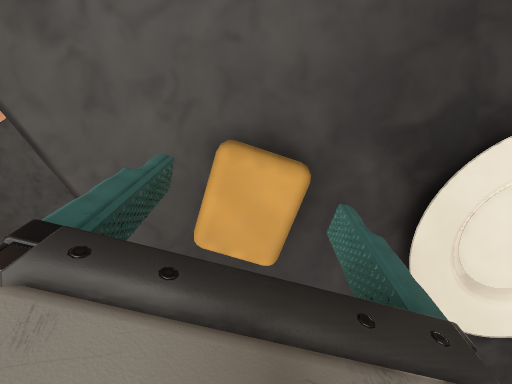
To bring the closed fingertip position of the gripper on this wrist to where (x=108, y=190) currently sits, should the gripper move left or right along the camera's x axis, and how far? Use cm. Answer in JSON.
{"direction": "left", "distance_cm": 5.9}

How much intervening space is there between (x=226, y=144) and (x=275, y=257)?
0.107 metres

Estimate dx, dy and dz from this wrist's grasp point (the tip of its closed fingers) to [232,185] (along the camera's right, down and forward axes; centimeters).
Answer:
(-1.7, -0.8, 3.2)

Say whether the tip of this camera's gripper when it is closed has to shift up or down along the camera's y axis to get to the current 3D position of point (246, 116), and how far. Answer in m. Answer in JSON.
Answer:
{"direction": "up", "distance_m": 0.065}

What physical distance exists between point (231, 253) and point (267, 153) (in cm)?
9.2

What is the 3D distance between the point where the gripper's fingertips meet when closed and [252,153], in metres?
0.043

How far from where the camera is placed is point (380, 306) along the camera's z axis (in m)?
0.078

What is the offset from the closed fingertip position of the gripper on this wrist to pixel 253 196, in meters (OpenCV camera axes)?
(-0.001, 0.000, 0.035)

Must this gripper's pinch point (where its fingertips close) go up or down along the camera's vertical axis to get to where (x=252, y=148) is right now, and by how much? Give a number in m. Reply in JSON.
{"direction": "up", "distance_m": 0.037}

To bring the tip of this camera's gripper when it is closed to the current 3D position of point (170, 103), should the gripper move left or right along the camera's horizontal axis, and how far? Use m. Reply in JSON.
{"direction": "left", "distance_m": 0.068}

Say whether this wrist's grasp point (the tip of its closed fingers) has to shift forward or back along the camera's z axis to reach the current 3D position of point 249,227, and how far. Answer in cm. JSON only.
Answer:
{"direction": "forward", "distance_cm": 4.6}

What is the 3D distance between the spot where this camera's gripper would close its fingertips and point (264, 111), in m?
0.080

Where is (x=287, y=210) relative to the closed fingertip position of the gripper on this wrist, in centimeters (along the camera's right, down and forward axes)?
(2.7, 1.2, 4.0)

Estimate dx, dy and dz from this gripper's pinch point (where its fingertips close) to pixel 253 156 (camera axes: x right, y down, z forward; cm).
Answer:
(-0.1, -3.0, 2.7)

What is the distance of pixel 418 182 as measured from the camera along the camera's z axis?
0.806ft

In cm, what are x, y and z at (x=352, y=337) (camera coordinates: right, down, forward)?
(2.2, 3.3, 6.4)

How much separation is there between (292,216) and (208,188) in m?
0.072

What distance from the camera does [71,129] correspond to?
0.769ft

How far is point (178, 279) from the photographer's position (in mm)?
65

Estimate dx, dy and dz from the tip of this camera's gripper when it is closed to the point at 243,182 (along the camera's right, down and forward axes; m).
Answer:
(-0.009, -0.011, 0.031)
